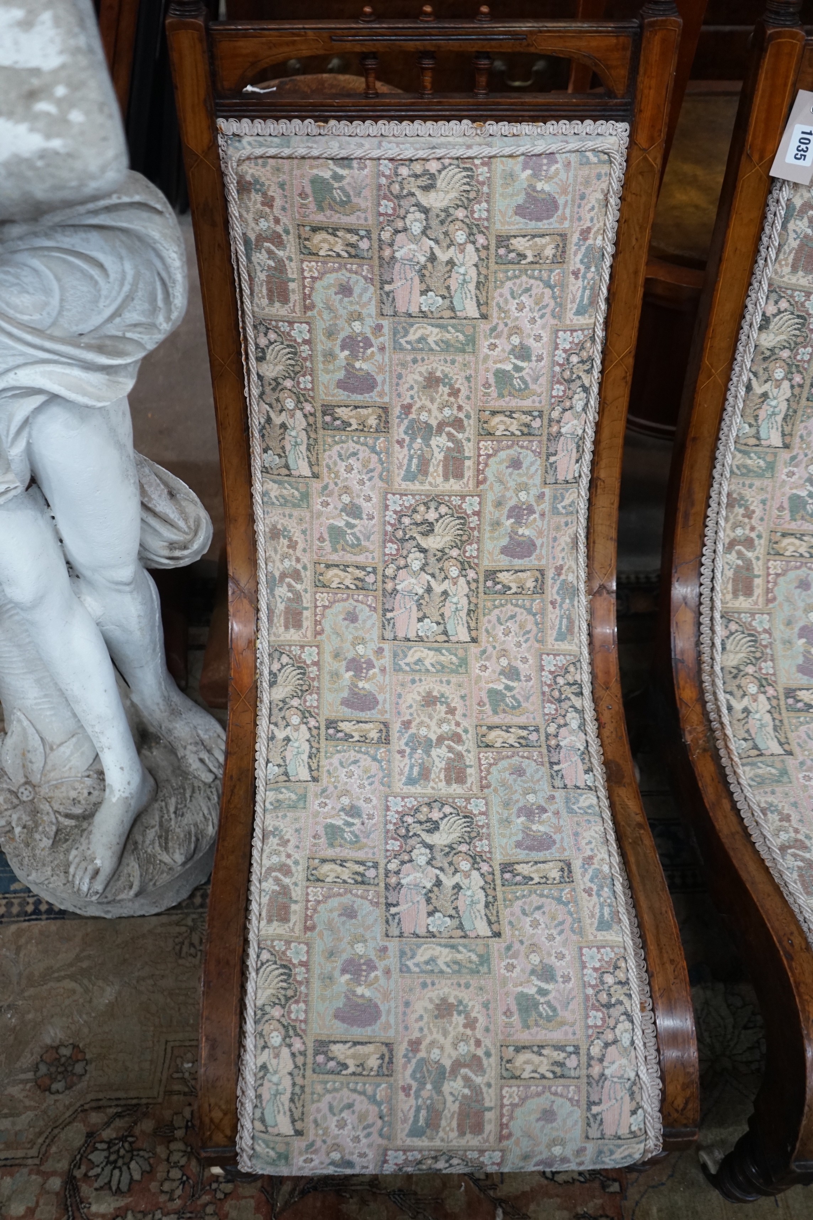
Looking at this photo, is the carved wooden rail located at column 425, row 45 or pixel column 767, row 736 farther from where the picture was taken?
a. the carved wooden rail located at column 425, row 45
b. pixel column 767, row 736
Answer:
b
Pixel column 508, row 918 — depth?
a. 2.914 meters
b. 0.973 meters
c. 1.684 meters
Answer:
c
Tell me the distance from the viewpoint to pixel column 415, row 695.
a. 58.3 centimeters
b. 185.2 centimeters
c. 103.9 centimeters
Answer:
b
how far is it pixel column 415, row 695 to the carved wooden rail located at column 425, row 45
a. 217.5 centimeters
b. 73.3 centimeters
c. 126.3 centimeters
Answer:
b
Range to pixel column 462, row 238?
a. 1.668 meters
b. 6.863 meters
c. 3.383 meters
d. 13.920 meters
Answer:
a
